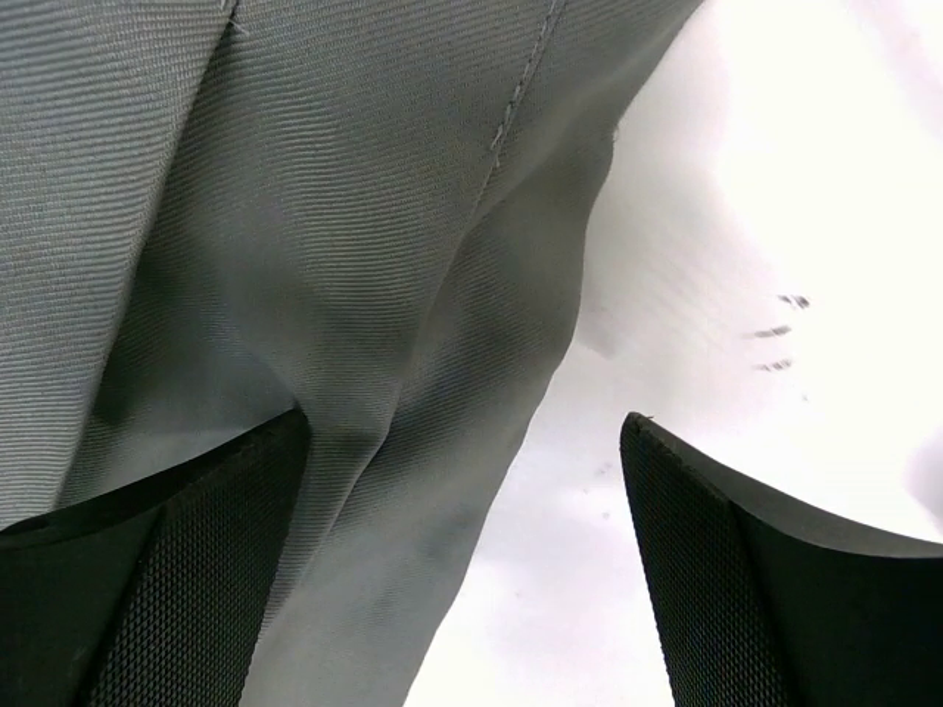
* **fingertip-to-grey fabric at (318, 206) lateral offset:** Left: 0.026 metres.
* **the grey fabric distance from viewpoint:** 0.112 metres.
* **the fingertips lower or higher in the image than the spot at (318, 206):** Lower.
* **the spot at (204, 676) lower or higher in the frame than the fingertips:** Lower.
